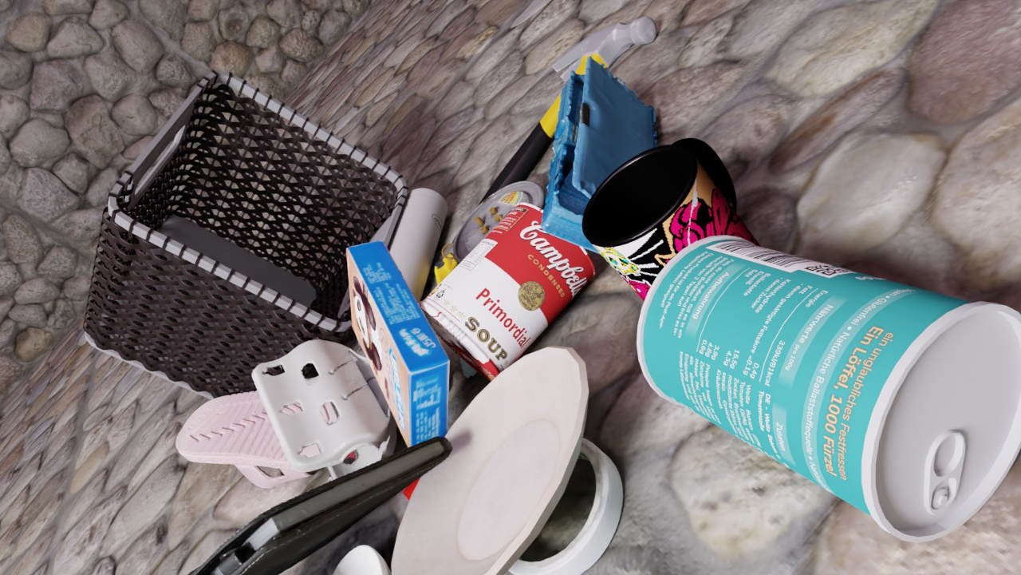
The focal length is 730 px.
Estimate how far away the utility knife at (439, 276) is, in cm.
70.8
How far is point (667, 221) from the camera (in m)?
0.441
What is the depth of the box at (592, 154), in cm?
60.2
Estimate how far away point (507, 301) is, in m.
0.536
